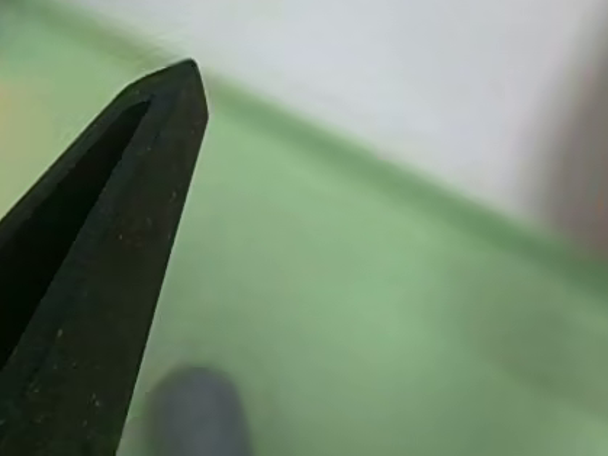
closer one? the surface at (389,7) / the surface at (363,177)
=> The surface at (363,177) is closest.
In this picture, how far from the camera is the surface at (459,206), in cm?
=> Close to 29.8 centimetres.
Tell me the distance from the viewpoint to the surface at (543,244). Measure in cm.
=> I'd say 28.9 centimetres.
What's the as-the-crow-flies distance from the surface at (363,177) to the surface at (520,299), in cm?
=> ~6.4 centimetres
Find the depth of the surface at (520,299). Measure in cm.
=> The depth is 28.5 centimetres.
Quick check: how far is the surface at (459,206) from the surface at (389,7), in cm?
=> Looks like 10.4 centimetres.
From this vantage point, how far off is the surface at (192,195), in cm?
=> Depth: 30.3 centimetres.
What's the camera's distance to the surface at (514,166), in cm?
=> Its depth is about 31.9 centimetres.
